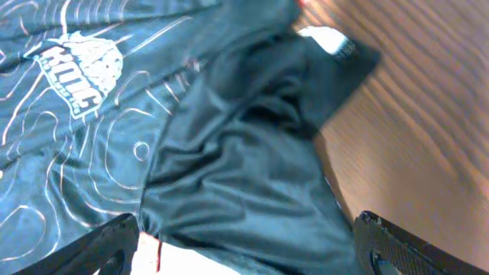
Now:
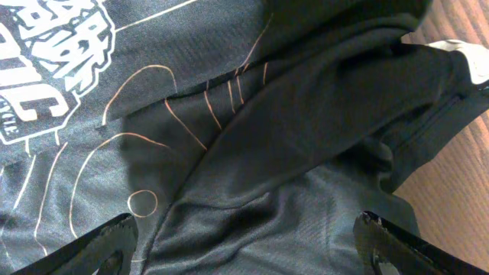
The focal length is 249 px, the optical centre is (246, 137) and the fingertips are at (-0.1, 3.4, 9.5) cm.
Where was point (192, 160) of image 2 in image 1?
[165, 122]
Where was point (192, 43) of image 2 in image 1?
[157, 57]
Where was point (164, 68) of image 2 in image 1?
[145, 72]
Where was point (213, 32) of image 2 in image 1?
[169, 49]
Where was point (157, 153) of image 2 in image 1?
[146, 119]
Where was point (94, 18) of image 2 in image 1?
[112, 53]
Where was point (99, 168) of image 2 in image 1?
[118, 130]
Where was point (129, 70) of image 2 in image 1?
[129, 76]
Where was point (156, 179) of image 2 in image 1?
[147, 135]
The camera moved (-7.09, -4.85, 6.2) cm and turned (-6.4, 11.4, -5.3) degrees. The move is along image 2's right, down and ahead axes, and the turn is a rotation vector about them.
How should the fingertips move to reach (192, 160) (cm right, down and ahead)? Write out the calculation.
In image 1: (165, 122)
Lens distortion: small
Corrected for the turn = (165, 122) rotated by (6.4, -11.4, 5.3) degrees = (107, 80)
Parallax in x = 107 - 192 = -85 px
Pixels from centre = 107 - 246 = -139 px
Depth = (focal length * move right - pixels from centre * move ahead) / parallax = (249 * (-7.09) - (-139) * 6.2) / (-85) = (-1765.41 - (-861.8)) / (-85) = -903.61 / (-85) = 10.6 cm
Right of the camera = (x - centre x) * depth / focal length = (192 - 246) * 10.6 / 249 = -2.3 cm
Down from the camera = (y - centre y) * depth / focal length = (160 - 137) * 10.6 / 249 = 1.0 cm
From the fingertips = (right, down, depth) - fingertips = (-2.3, 1.0, 10.6) - (-0.1, 3.4, 9.5) = (-2.2, -2.4, 1.1) cm
Between the fingers? no
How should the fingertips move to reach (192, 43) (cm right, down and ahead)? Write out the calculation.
In image 1: (157, 57)
Lens distortion: small
Corrected for the turn = (157, 57) rotated by (6.4, -11.4, 5.3) degrees = (101, 3)
Parallax in x = 101 - 192 = -91 px
Pixels from centre = 101 - 246 = -145 px
Depth = (focal length * move right - pixels from centre * move ahead) / parallax = (249 * (-7.09) - (-145) * 6.2) / (-91) = (-1765.41 - (-899)) / (-91) = -866.41 / (-91) = 9.5 cm
Right of the camera = (x - centre x) * depth / focal length = (192 - 246) * 9.5 / 249 = -2.1 cm
Down from the camera = (y - centre y) * depth / focal length = (43 - 137) * 9.5 / 249 = -3.6 cm
From the fingertips = (right, down, depth) - fingertips = (-2.1, -3.6, 9.5) - (-0.1, 3.4, 9.5) = (-2.0, -7.0, 0.0) cm
Between the fingers? no
